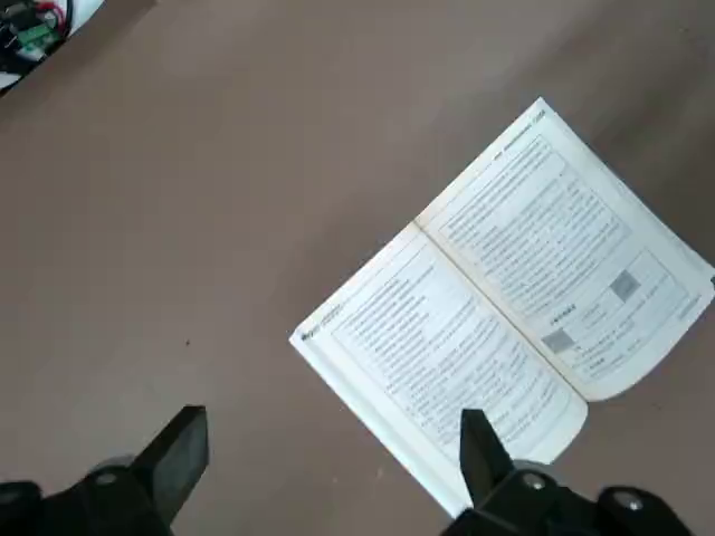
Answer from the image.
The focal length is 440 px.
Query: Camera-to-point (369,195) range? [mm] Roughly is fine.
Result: 417
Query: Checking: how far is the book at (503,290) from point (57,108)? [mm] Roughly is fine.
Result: 461
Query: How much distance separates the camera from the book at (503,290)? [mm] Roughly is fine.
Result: 398
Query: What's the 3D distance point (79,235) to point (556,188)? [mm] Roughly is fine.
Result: 460
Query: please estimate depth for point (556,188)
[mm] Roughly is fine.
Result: 407
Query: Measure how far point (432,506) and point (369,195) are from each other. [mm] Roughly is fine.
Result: 307
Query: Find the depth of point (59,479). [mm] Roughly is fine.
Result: 417
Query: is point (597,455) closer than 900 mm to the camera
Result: Yes.
